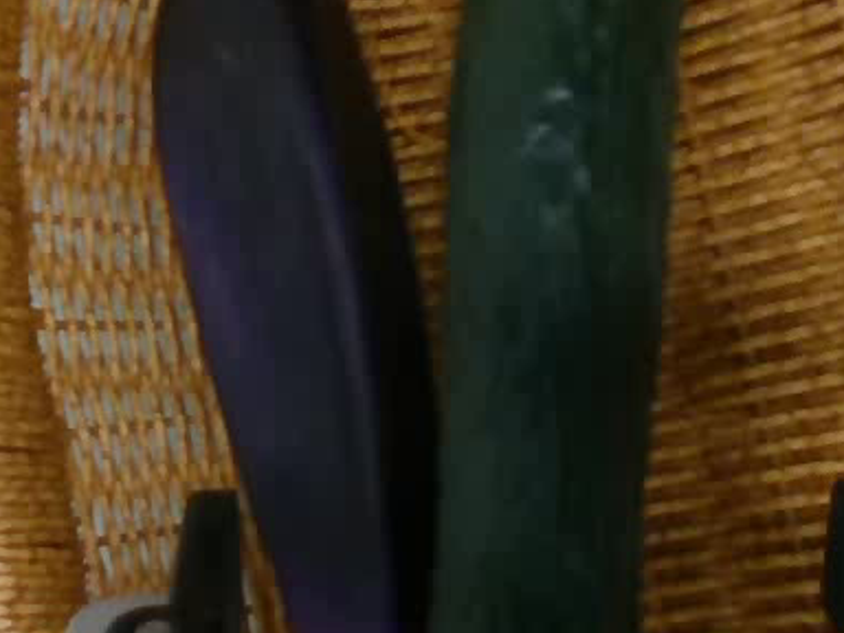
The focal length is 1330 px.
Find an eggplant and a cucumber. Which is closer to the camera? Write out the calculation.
Eggplant: pixel (278, 242), depth ≈ 26.5 cm
Cucumber: pixel (565, 286), depth ≈ 22.1 cm
Comparison: 22.1 < 26.5
Closer to the camera: cucumber
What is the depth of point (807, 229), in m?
0.248
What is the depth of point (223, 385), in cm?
27.5
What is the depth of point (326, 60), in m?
0.266
